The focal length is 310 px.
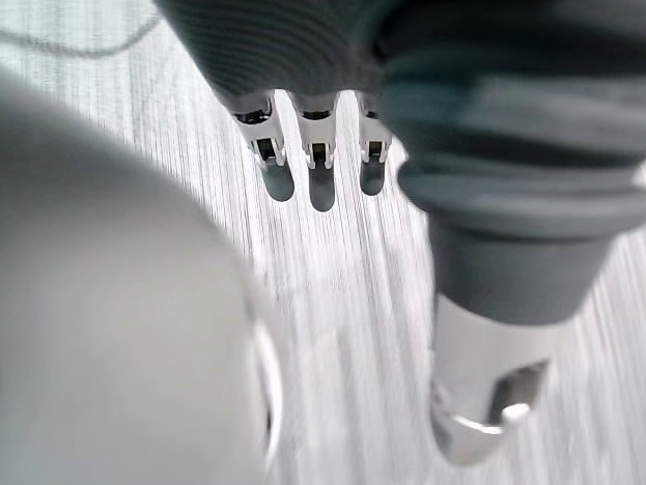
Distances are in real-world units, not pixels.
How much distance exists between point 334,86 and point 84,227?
0.193 meters

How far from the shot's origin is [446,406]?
0.289 ft

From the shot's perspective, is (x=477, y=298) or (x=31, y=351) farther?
(x=31, y=351)

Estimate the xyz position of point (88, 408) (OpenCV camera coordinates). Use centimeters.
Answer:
(-12.8, 9.1, 17.1)

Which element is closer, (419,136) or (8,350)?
(419,136)

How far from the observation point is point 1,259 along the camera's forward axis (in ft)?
0.526

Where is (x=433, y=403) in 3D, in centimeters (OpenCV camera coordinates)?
(3.2, 4.7, 8.8)

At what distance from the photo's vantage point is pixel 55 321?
164 millimetres

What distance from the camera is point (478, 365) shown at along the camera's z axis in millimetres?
72

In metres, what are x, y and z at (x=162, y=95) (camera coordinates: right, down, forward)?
(-0.272, -0.248, 0.548)

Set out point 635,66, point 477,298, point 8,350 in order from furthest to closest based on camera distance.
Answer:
1. point 8,350
2. point 477,298
3. point 635,66

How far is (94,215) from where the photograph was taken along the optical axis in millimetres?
206

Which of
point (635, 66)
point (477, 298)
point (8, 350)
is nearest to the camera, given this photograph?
point (635, 66)

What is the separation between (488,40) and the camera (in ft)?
0.132

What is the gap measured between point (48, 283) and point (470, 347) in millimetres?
205

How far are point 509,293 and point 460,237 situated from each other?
0.015 m

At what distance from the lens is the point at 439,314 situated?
0.232 feet

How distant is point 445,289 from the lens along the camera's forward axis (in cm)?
6.5

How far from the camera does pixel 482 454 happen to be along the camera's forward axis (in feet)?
0.370

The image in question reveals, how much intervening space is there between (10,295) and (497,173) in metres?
0.216

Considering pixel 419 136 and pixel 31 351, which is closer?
pixel 419 136
